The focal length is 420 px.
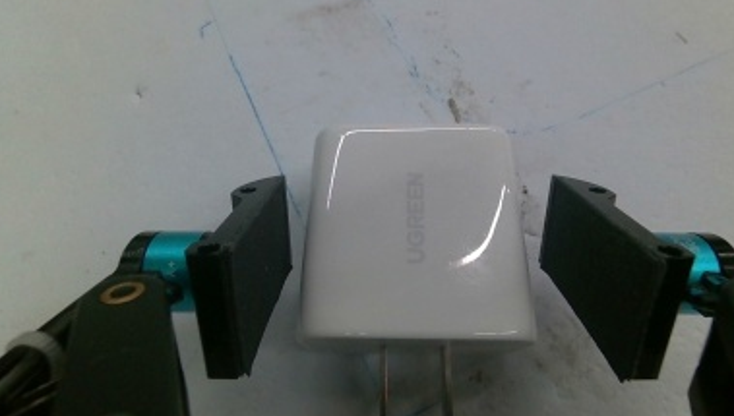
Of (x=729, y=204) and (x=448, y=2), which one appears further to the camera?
(x=448, y=2)

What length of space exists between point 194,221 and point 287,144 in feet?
0.117

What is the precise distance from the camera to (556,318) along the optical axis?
105 millimetres

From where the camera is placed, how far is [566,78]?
0.137 meters

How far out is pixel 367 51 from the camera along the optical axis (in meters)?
0.146

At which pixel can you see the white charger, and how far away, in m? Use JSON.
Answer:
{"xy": [415, 233], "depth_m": 0.086}

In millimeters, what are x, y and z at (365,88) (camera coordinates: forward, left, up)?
(139, 1, 40)

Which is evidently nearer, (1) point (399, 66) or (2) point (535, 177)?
(2) point (535, 177)

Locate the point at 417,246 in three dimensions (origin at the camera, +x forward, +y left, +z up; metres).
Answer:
(0.088, -0.011, -0.008)

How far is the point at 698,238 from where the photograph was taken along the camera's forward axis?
2.89 inches

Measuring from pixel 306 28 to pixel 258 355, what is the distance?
113 mm

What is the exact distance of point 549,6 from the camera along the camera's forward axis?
15.1 centimetres

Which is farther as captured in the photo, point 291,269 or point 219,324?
point 291,269

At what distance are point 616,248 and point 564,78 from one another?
85 millimetres

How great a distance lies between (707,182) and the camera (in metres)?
0.118

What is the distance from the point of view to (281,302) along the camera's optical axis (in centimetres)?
10.3

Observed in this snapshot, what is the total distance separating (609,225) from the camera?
73mm

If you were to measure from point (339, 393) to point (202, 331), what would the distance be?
4.4 cm
